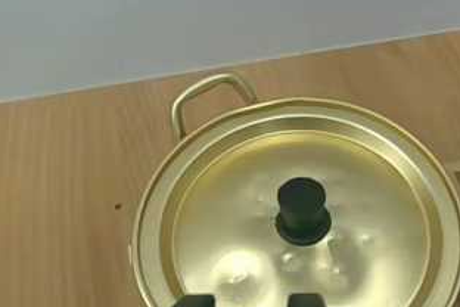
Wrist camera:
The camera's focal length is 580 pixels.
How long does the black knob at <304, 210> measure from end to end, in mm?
about 34 mm
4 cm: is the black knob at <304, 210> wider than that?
no
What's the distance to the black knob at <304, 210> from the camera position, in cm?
about 27.2 cm
